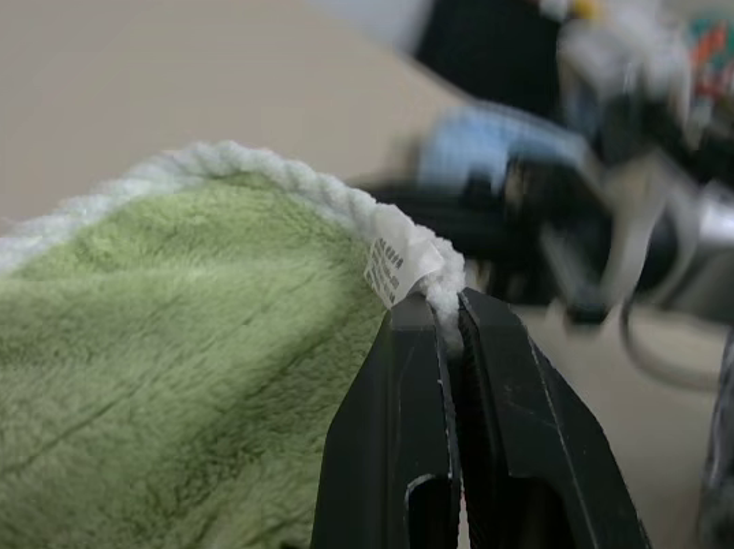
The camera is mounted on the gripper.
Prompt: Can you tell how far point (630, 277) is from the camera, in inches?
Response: 7.0 inches.

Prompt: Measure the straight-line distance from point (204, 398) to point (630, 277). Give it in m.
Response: 0.144 metres.

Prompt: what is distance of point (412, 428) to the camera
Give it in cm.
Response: 6.3 centimetres.

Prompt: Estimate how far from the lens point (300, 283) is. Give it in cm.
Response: 11.5 centimetres.

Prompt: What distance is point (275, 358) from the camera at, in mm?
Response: 104 millimetres.

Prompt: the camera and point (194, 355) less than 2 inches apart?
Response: No.

